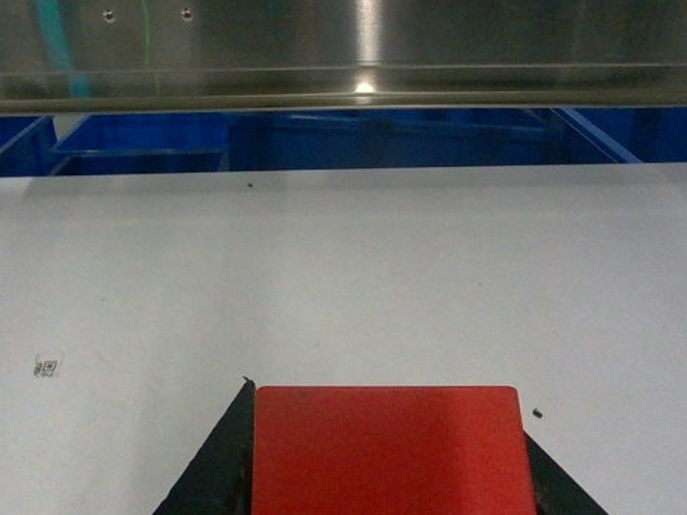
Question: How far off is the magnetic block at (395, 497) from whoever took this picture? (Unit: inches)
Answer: That's 2.6 inches.

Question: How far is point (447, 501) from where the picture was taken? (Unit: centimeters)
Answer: Around 6.6 centimeters.

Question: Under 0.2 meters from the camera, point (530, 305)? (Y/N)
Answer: N.

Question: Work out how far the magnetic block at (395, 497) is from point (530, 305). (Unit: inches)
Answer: roughly 14.3 inches

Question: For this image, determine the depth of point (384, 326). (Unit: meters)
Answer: It's roughly 0.383 meters from the lens.

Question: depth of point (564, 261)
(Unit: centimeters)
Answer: I'd estimate 44.6 centimeters.

